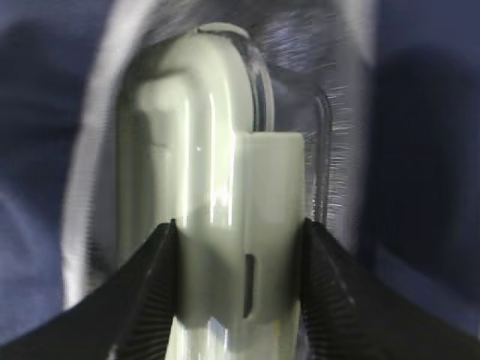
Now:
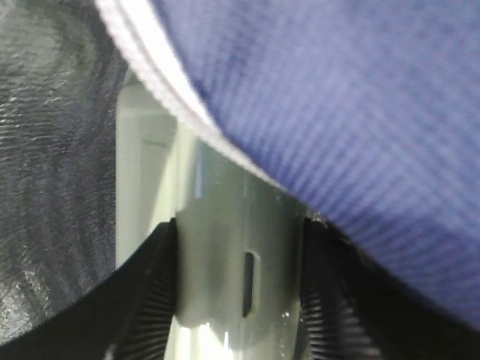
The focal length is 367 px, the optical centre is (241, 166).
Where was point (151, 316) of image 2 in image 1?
on the gripper
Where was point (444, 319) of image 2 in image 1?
on the gripper
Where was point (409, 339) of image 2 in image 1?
on the gripper
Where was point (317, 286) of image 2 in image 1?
on the gripper
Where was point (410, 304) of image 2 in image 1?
on the gripper
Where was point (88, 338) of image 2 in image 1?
on the gripper
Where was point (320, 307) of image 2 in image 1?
on the gripper
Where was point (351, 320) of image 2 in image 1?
on the gripper
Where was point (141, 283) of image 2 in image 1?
on the gripper
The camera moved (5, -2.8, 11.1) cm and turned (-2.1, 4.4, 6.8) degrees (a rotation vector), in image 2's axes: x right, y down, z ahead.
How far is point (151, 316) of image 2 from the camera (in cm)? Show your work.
Same point in image 1: it moves with the camera, so can't triangulate
Estimated depth ≈ 8.1 cm
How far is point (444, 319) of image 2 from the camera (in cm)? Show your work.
Same point in image 1: it moves with the camera, so can't triangulate
Estimated depth ≈ 6.7 cm
